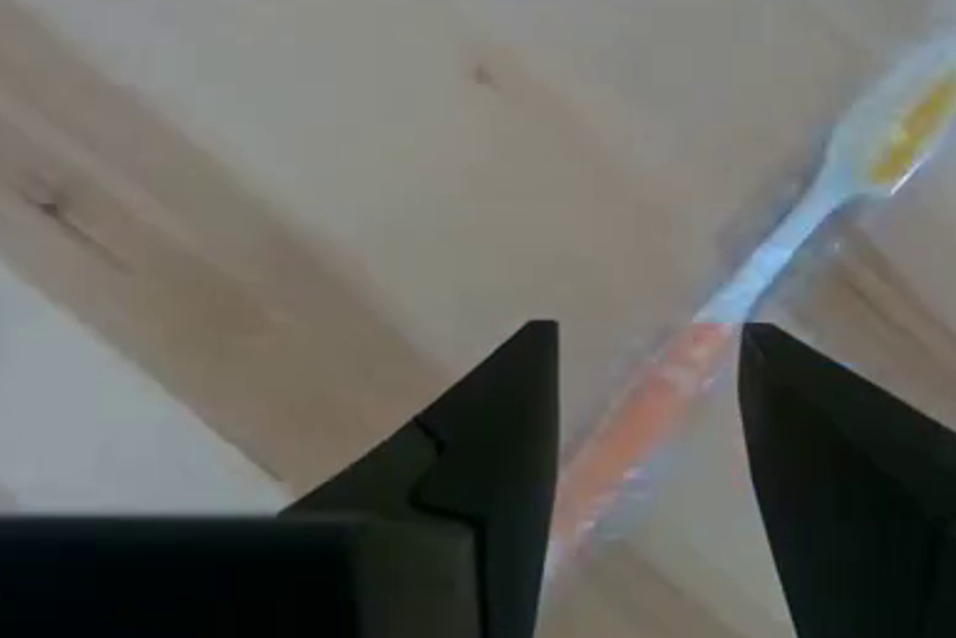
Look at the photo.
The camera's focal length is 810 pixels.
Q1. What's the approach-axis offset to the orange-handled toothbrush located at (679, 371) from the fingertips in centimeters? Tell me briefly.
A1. 4.0 centimeters or so.

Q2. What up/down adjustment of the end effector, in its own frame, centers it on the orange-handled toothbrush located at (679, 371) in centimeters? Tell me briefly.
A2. Jog 2.7 centimeters down.

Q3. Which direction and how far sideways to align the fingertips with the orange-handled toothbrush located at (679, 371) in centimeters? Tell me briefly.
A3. Close to 1.0 centimeters right.

